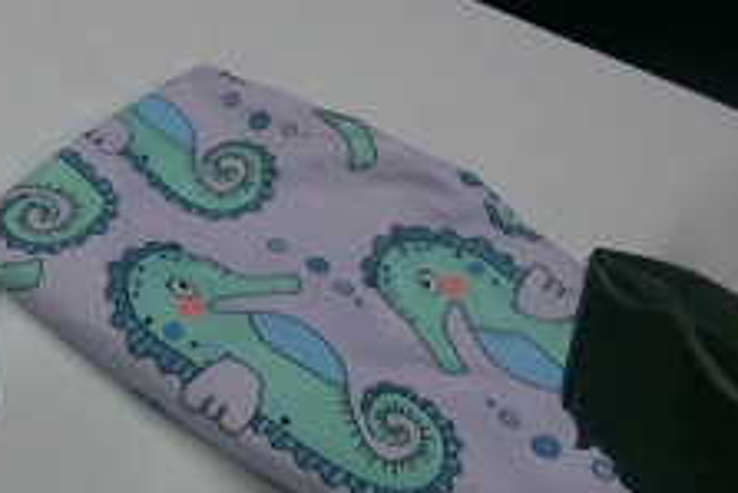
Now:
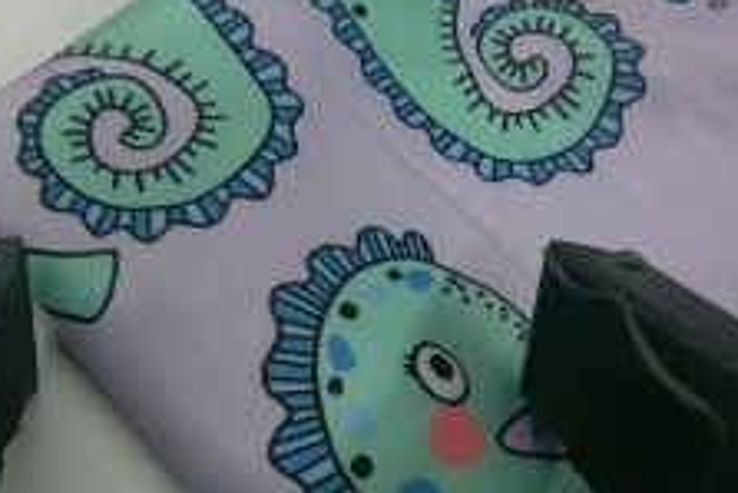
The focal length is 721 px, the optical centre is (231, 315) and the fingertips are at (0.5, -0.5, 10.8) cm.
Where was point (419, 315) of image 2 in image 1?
[174, 269]
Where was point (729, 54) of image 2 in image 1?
[311, 153]
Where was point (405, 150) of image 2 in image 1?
[170, 212]
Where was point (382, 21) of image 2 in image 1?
[157, 160]
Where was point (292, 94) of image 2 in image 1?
[114, 194]
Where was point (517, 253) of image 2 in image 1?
[224, 246]
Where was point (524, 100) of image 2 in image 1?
[227, 186]
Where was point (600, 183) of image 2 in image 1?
[263, 215]
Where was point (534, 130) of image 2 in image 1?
[233, 198]
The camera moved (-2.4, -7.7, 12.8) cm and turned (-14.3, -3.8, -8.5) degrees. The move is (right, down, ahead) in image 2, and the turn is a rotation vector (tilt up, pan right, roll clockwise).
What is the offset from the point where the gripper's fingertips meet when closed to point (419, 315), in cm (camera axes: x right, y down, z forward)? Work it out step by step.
In image 1: (174, 269)
Lens distortion: small
Without the rotation = (174, 269) rotated by (14.3, 3.8, 8.5) degrees = (242, 78)
Shift in y = 78 - 315 = -237 px
Pixels from centre = 78 - 315 = -237 px
Depth = (focal length * move down - pixels from centre * move ahead) / shift = (721 * (-7.7) - (-237) * 12.8) / (-237) = (-5551.7 - (-3033.6)) / (-237) = -2518.1 / (-237) = 10.6 cm
Right of the camera = (x - centre x) * depth / focal length = (419 - 231) * 10.6 / 721 = 2.8 cm
Down from the camera = (y - centre y) * depth / focal length = (315 - 315) * 10.6 / 721 = 0.0 cm
Offset = (right, down, depth) - fingertips = (2.8, 0.0, 10.6) - (0.5, -0.5, 10.8) = (2.3, 0.5, -0.2) cm
Would closing now pinch that exact spot? maybe
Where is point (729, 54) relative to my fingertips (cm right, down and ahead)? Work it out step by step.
In image 1: (311, 153)
Lens distortion: small
Without the rotation = (311, 153) rotated by (14.3, 3.8, 8.5) degrees = (410, -35)
Shift in x = 410 - 729 = -319 px
Pixels from centre = 410 - 231 = 179 px
Depth = (focal length * move right - pixels from centre * move ahead) / shift = (721 * (-2.4) - 179 * 12.8) / (-319) = (-1730.4 - 2291.2) / (-319) = -4021.6 / (-319) = 12.6 cm
Right of the camera = (x - centre x) * depth / focal length = (729 - 231) * 12.6 / 721 = 8.7 cm
Down from the camera = (y - centre y) * depth / focal length = (54 - 315) * 12.6 / 721 = -4.6 cm
Offset = (right, down, depth) - fingertips = (8.7, -4.6, 12.6) - (0.5, -0.5, 10.8) = (8.2, -4.1, 1.8) cm
Would closing now pinch that exact spot? no
